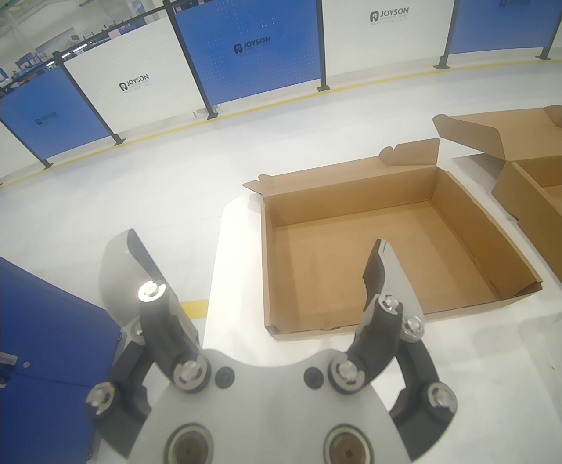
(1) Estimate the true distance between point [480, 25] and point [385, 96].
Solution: Roughly 148.2 centimeters.
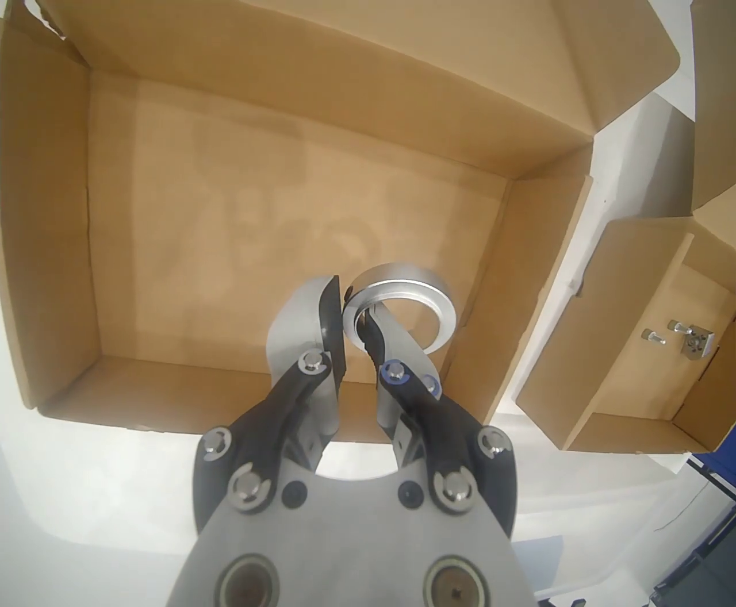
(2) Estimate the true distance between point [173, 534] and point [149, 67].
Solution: Roughly 43.1 centimeters.
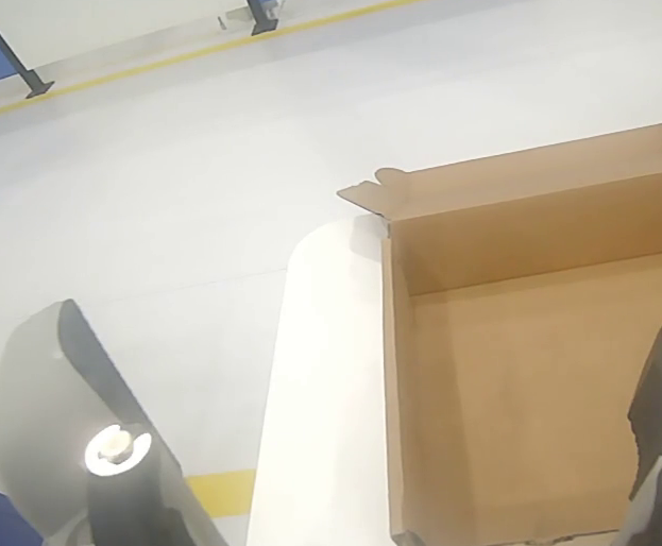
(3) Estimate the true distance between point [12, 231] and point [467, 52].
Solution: Roughly 208.9 centimeters.
